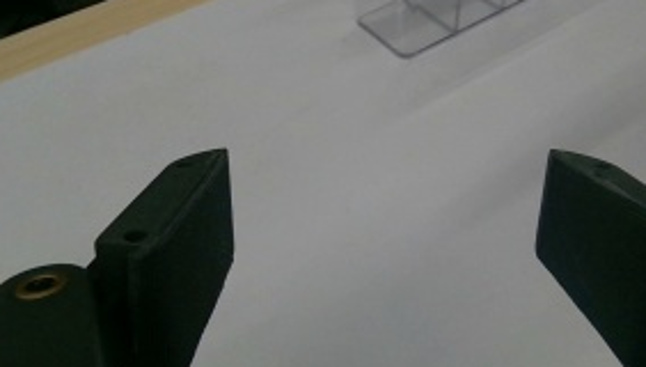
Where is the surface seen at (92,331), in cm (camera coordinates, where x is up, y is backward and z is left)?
(-1.8, -6.3, 2.8)

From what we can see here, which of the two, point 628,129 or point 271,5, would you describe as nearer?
point 628,129

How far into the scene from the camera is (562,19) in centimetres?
32.3

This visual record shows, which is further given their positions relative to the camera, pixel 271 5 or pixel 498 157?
pixel 271 5

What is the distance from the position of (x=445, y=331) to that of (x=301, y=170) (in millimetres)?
113

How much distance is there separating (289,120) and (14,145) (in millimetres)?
168

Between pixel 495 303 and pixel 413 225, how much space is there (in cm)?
5.3

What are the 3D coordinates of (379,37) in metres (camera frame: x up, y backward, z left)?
(0.097, -0.329, -0.038)

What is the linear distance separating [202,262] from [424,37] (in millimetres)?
263

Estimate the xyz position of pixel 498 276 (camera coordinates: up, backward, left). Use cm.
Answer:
(-4.1, -21.7, -7.8)

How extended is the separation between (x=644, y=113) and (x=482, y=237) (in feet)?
0.415

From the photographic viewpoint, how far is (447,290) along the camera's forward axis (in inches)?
8.54

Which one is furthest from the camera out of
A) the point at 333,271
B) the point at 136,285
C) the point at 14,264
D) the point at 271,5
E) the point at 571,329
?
the point at 271,5

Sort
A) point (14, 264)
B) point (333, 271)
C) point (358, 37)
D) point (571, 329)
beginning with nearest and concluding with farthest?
point (571, 329)
point (333, 271)
point (14, 264)
point (358, 37)

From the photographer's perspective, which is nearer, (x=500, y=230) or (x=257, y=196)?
(x=500, y=230)

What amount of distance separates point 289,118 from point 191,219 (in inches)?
8.50

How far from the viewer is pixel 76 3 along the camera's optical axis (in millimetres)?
1661

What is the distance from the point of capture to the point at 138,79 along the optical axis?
0.337 meters

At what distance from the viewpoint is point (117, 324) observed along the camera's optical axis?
0.075 meters

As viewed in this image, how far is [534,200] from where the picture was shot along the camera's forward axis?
239 mm

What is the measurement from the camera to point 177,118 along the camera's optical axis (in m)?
0.309

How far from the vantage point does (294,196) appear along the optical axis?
26.0 cm

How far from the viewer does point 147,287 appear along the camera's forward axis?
0.239 feet
